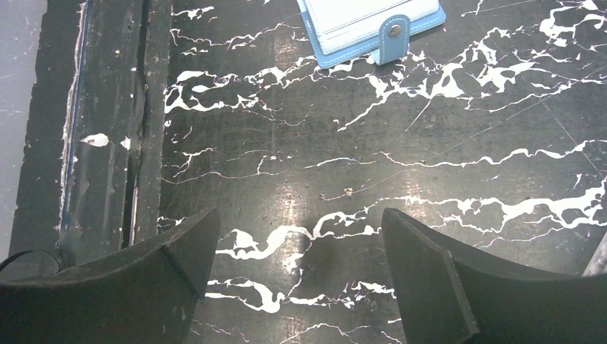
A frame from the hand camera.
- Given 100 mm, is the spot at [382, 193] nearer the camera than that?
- no
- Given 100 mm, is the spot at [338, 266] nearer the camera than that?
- no
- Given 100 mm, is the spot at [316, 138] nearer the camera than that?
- no
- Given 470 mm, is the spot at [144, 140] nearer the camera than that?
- yes
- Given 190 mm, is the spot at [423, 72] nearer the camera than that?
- no
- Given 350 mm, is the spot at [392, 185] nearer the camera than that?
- yes
